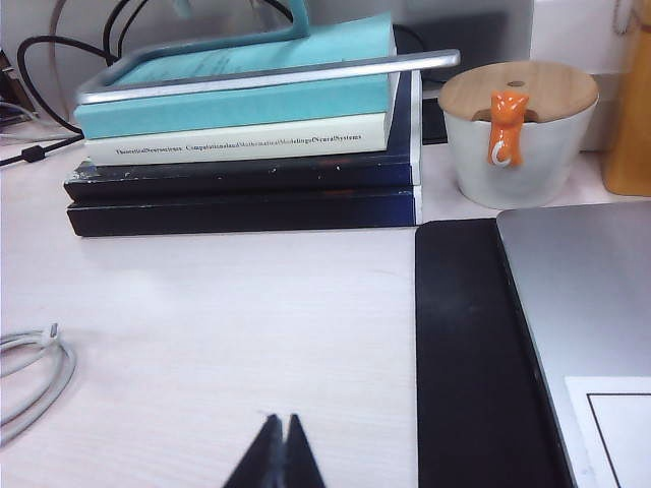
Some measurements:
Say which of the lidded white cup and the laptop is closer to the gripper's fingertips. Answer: the laptop
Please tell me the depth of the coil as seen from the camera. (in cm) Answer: around 28.1 centimeters
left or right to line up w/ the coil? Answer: left
